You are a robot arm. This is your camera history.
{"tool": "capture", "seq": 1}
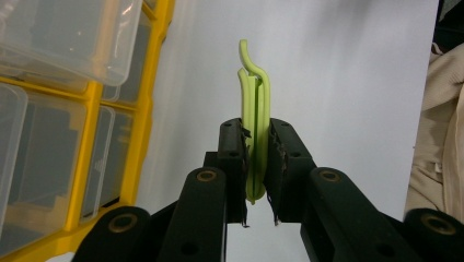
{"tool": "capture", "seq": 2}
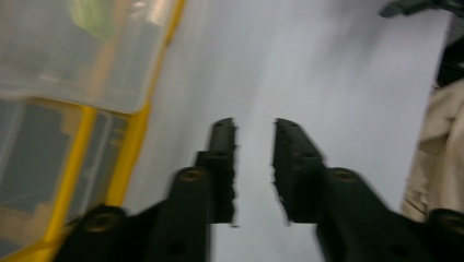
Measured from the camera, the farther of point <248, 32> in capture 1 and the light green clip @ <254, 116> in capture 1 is point <248, 32> in capture 1.
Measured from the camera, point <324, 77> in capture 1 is 31.2 centimeters away.
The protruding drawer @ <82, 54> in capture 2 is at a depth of 18.3 centimeters.
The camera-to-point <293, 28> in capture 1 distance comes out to 31.6 centimeters.
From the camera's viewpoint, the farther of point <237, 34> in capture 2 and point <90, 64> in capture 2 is point <237, 34> in capture 2.
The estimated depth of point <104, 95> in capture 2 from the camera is 21.1 centimeters.
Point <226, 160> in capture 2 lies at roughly 7.9 centimeters from the camera.
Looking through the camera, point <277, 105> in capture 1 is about 31.6 centimeters away.
